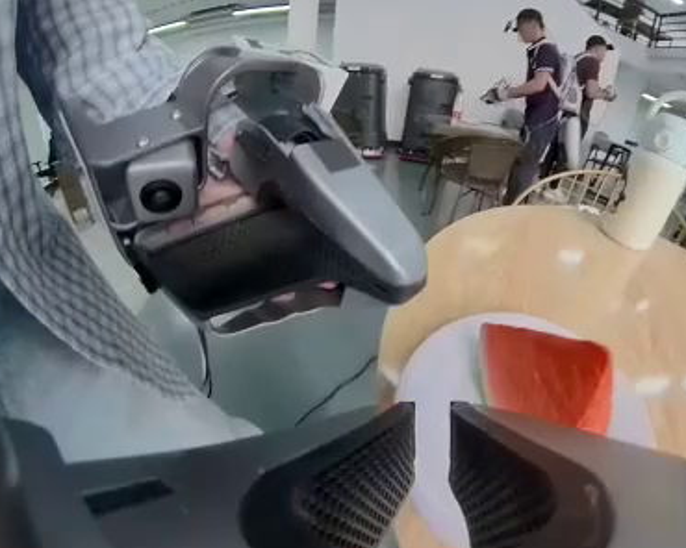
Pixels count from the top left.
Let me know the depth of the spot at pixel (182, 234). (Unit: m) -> 0.126 m
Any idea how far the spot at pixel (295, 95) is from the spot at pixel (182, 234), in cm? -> 8.7 cm
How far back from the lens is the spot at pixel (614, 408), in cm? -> 10.6 cm
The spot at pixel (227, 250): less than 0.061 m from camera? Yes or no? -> no
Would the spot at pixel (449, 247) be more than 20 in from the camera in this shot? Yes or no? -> no
